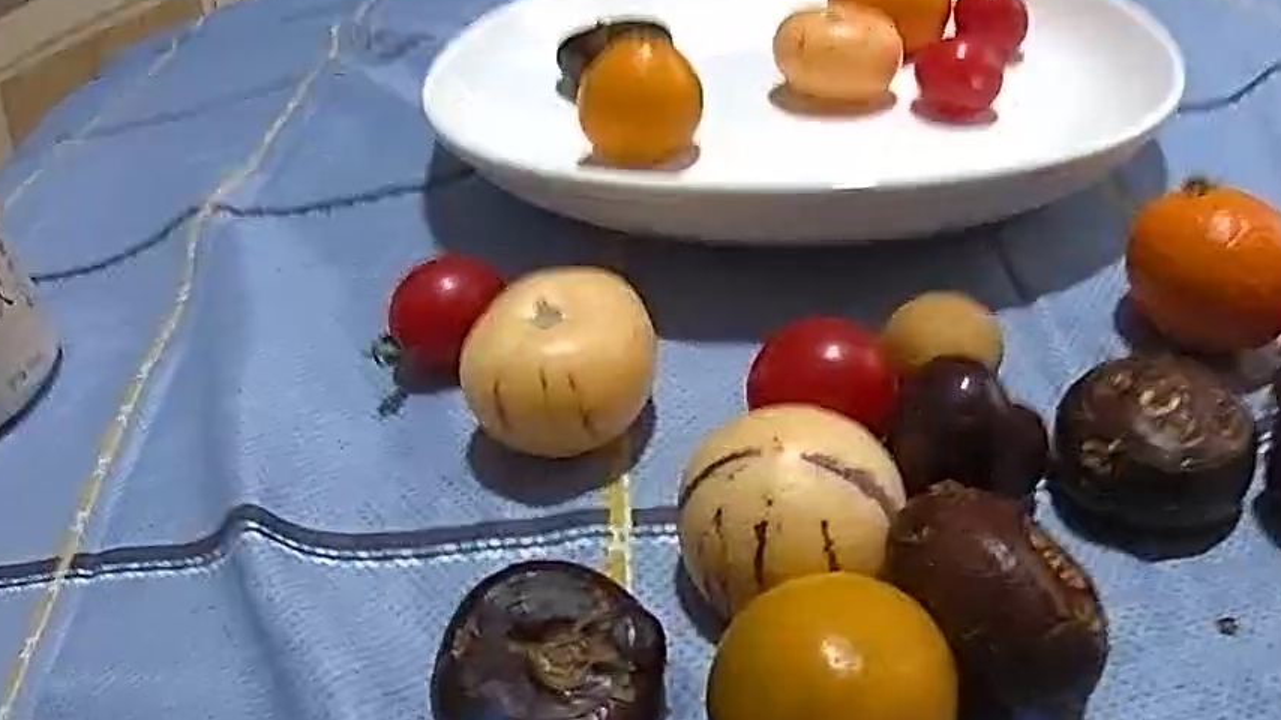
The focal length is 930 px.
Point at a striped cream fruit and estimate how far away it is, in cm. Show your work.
Position in the image: (788, 494)
Endpoints: (679, 532), (894, 468)
Size in the image = sqrt((894 - 679)^2 + (532 - 468)^2) = 224 px
Physical size: about 3.8 cm
Distance = focal length * physical size / size in the image = 930 * 3.8 / 224 = 15.8 cm
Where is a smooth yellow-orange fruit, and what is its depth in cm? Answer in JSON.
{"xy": [828, 698], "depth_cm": 12.0}
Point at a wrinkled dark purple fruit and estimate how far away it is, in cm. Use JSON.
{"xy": [549, 677], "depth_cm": 14.0}
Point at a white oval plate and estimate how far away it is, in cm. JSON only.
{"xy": [1073, 158], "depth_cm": 20.6}
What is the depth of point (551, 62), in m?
0.322
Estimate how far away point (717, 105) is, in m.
0.304
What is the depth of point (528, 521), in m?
0.188
